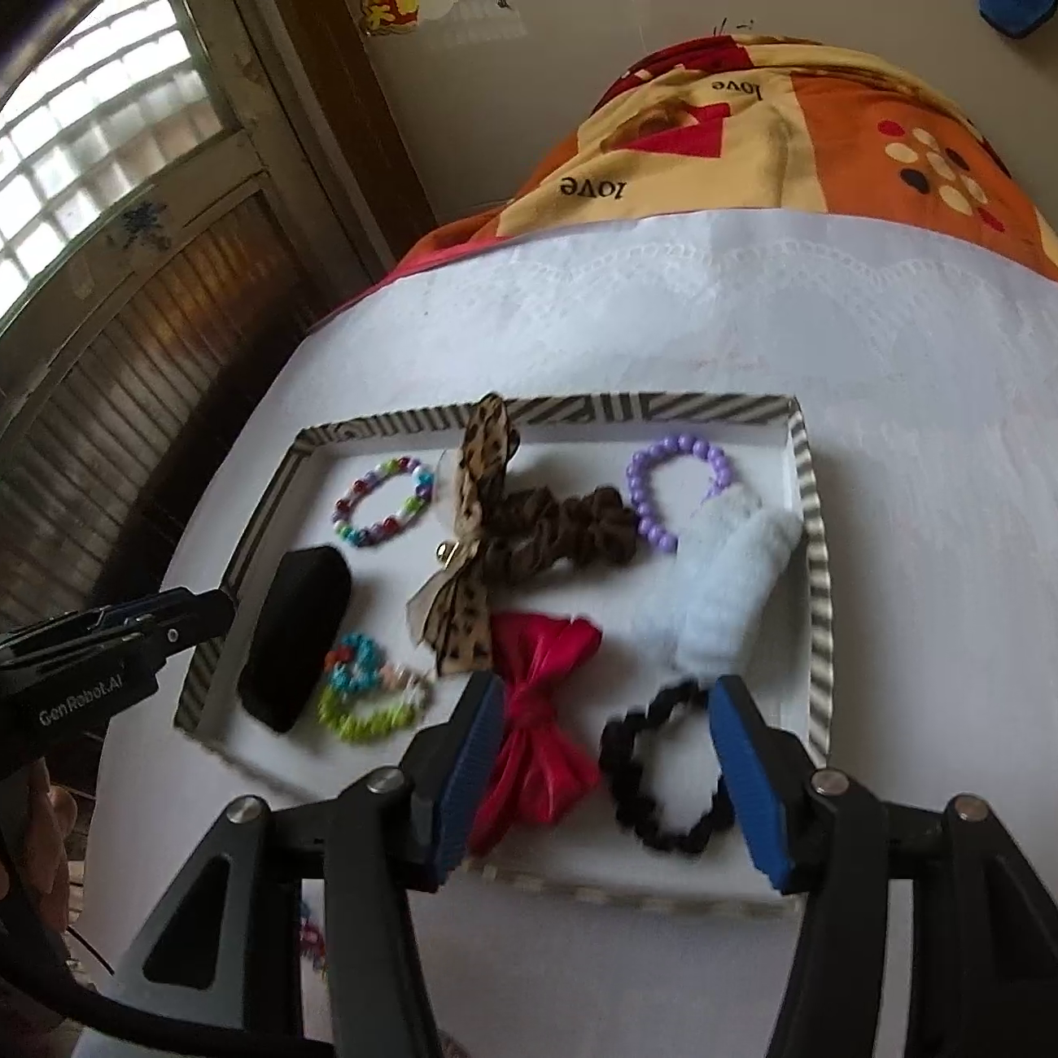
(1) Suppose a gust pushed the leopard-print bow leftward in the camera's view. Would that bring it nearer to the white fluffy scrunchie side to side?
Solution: no
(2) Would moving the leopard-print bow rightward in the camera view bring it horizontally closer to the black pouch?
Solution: no
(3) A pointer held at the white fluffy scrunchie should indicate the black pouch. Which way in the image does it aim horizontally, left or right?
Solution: left
